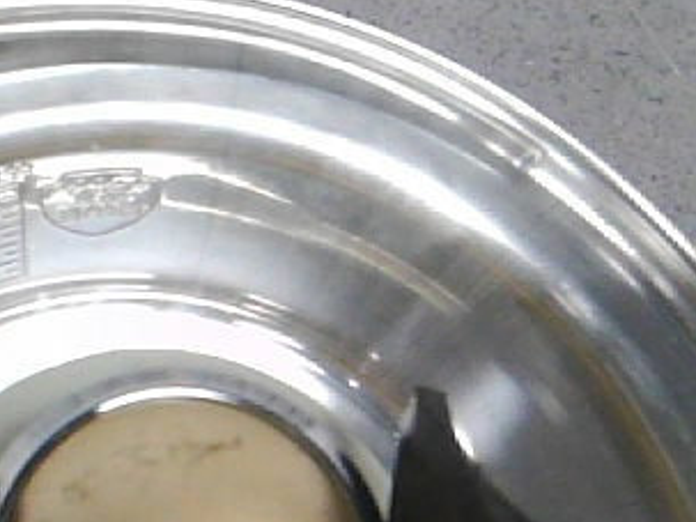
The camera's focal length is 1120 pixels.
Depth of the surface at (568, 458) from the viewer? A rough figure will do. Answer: Maybe 22 centimetres.
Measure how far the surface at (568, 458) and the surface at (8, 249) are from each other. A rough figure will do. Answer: Straight line: 12 centimetres.
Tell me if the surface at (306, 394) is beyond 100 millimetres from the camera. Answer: yes
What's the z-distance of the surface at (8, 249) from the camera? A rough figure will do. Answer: That's 24 centimetres.
